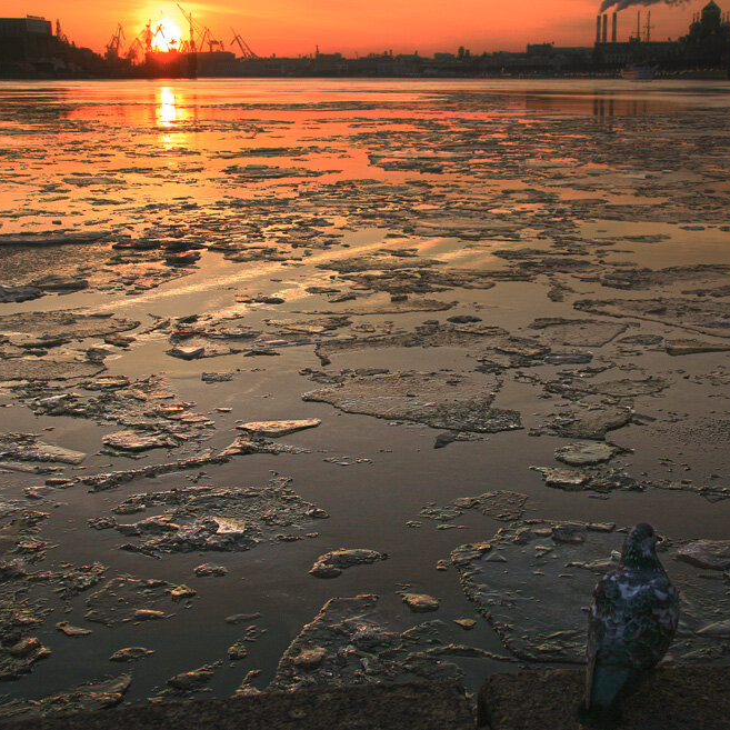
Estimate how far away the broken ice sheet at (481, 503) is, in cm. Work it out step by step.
Endpoints: (421, 508), (525, 508)
Physical size ~ 29.6 cm
Apparent size = 525 - 421 = 104 px
Focal length ~ 840 px
Distance = focal length * physical size / apparent size = 840 * 29.6 / 104 = 239.1 cm
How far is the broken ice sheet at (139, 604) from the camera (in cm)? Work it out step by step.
Endpoints: (85, 606), (194, 591)
Physical size ~ 25.8 cm
Apparent size = sqrt((194 - 85)**2 + (606 - 591)**2) = 110 px
Distance = focal length * physical size / apparent size = 840 * 25.8 / 110 = 197.0 cm
